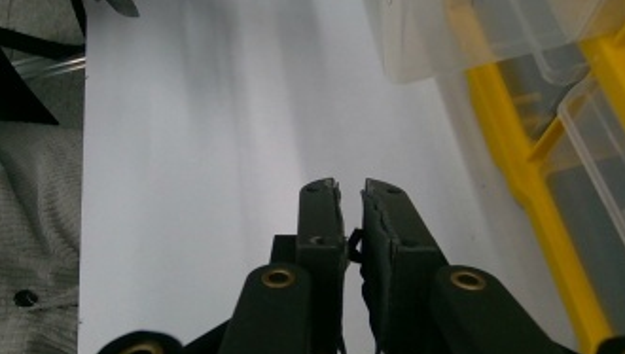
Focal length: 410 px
Operator: i need the depth for the spot at x=461, y=207
[inches]
Robot: The spot at x=461, y=207 sits 10.1 inches from the camera.
Operator: I need to know which is nearer the camera, the spot at x=569, y=307 or the spot at x=273, y=178.
Robot: Between the spot at x=569, y=307 and the spot at x=273, y=178, the one that comes first in depth is the spot at x=569, y=307.
Operator: How far from the camera would you say the spot at x=107, y=250 is in inches?
Robot: The camera depth at the spot at x=107, y=250 is 11.2 inches.
Operator: how far apart the spot at x=107, y=250 and the spot at x=207, y=209
[inches]
Robot: Going straight from the spot at x=107, y=250 to the spot at x=207, y=209 covers 3.0 inches.
Operator: How far off is the spot at x=207, y=209 from whoever took this picture in inches?
Robot: The depth of the spot at x=207, y=209 is 11.2 inches.
Operator: Judge whether the spot at x=557, y=231 lies more than 19 inches away from the camera.
Robot: nope
